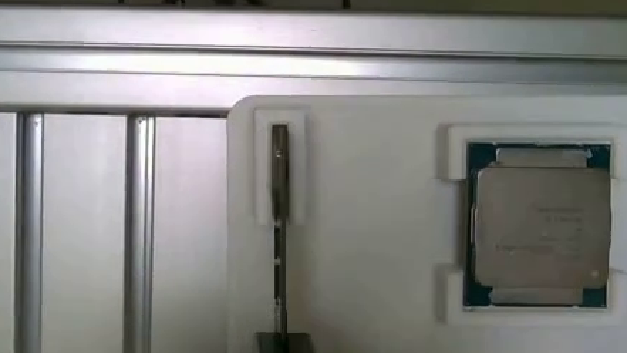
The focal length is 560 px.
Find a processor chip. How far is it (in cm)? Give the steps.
Position in the image: (538, 198)
Endpoints: (537, 304), (539, 146)
Size in pixels = sqrt((539 - 537)**2 + (304 - 146)**2) = 158 px
Real size ~ 5.0 cm
Distance from the camera = focal length * real size / size in pixels = 560 * 5.0 / 158 = 17.7 cm
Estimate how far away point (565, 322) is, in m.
0.180
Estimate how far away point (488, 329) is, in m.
0.188
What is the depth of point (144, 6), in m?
0.200
